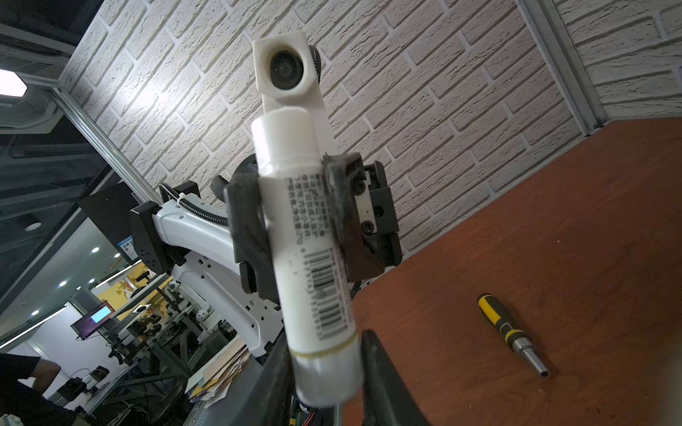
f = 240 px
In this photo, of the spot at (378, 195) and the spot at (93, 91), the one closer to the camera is the spot at (378, 195).
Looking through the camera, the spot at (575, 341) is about twenty-seven centimetres away.
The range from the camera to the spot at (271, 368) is seven centimetres.
